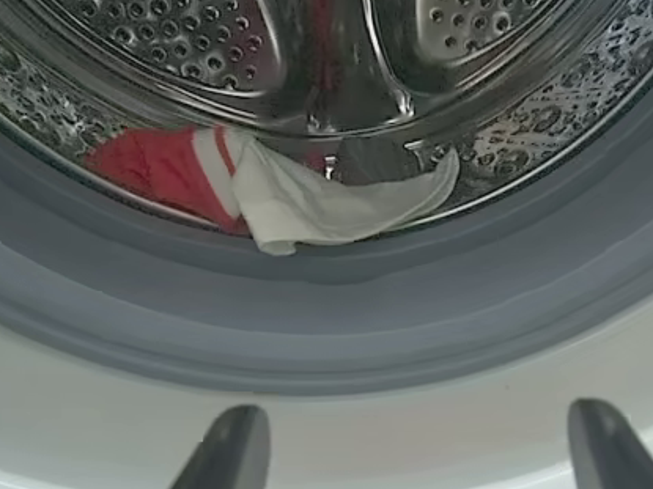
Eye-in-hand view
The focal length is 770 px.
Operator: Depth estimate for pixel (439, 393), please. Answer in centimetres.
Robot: 26.4 cm
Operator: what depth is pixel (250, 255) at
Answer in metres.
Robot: 0.270 m
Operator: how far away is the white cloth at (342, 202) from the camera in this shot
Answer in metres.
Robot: 0.288 m
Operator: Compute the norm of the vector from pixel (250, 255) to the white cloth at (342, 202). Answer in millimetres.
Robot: 41 mm
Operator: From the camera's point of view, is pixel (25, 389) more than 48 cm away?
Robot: no
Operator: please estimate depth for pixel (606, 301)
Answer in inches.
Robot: 9.3 in
